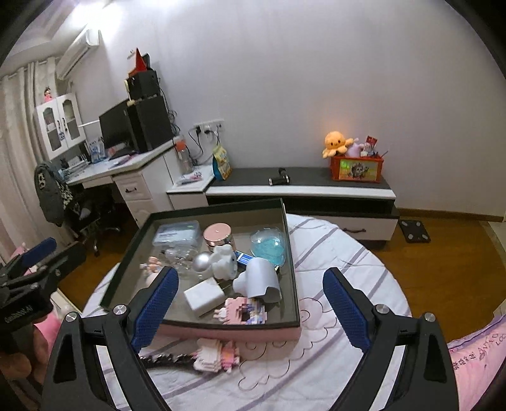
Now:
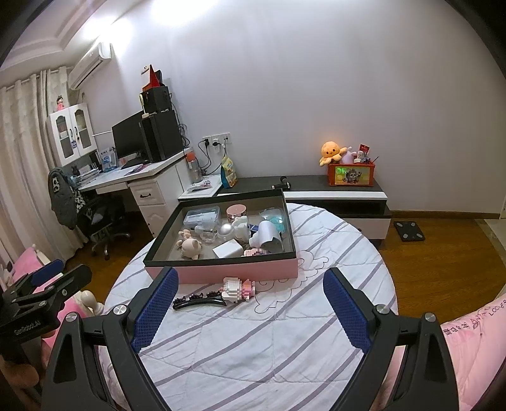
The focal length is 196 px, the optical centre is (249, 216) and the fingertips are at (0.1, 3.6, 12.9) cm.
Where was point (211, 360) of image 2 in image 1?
out of view
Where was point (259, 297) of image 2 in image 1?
[245, 368]
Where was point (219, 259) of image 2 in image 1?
[189, 320]
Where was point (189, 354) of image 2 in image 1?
out of view
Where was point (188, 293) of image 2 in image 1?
[156, 350]
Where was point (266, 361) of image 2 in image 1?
out of view
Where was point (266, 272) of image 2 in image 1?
[256, 338]
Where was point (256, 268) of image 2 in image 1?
[242, 334]
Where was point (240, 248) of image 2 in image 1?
[221, 294]
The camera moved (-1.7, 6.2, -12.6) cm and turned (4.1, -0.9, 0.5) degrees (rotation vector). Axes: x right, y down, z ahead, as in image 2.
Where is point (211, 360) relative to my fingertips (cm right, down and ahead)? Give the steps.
Same point in image 1: out of view, so can't triangulate
Depth ~ 20.8 cm
Right of the camera ~ -5.1 cm
Down from the camera ~ 19.4 cm
From the fingertips = (right, down, depth) - fingertips = (-5.1, 19.4, 20.8) - (0.1, 3.6, 12.9) = (-5.2, 15.8, 7.9) cm
Would the fingertips close on that exact spot? no
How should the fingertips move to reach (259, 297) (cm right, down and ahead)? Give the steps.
Same point in image 1: (245, 368)
Lens distortion: too large to triangulate
Depth ~ 29.2 cm
Right of the camera ~ 1.7 cm
Down from the camera ~ 12.8 cm
From the fingertips = (right, down, depth) - fingertips = (1.7, 12.8, 29.2) - (0.1, 3.6, 12.9) = (1.6, 9.2, 16.3) cm
Would the fingertips close on that exact spot? no
